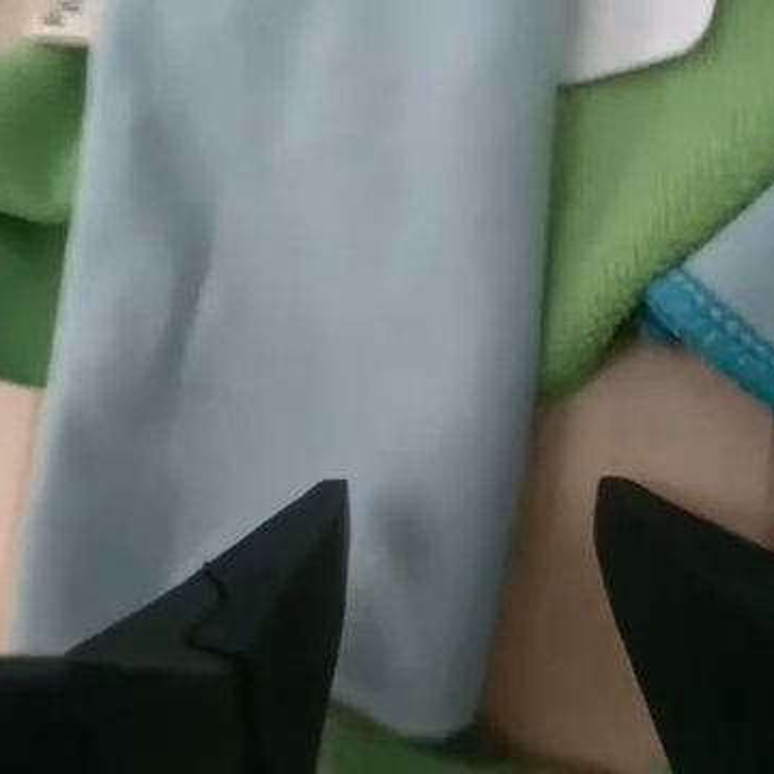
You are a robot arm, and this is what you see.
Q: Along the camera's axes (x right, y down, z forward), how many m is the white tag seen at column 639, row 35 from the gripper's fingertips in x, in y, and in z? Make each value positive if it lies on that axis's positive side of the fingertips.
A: [0.024, -0.073, -0.005]
